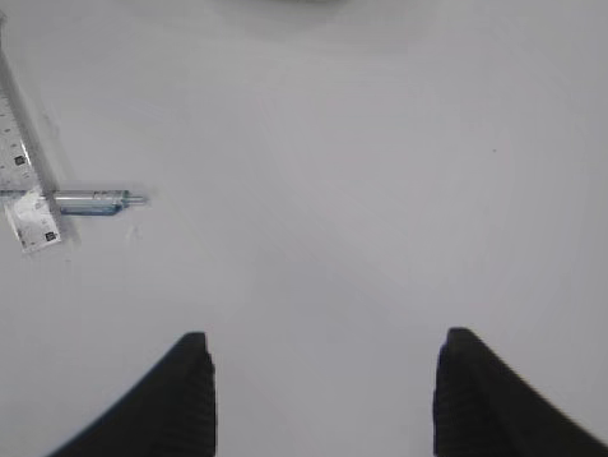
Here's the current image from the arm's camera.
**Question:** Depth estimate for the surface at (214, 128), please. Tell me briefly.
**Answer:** In camera coordinates, the surface at (214, 128) has a depth of 40.6 cm.

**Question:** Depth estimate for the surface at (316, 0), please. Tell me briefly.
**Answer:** In camera coordinates, the surface at (316, 0) has a depth of 40.3 cm.

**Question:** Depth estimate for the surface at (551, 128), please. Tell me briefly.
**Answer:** In camera coordinates, the surface at (551, 128) has a depth of 41.7 cm.

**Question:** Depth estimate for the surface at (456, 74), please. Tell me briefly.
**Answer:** In camera coordinates, the surface at (456, 74) has a depth of 41.7 cm.

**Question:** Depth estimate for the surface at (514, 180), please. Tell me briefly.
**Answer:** In camera coordinates, the surface at (514, 180) has a depth of 41.3 cm.

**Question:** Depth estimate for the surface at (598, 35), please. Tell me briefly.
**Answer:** In camera coordinates, the surface at (598, 35) has a depth of 42.4 cm.

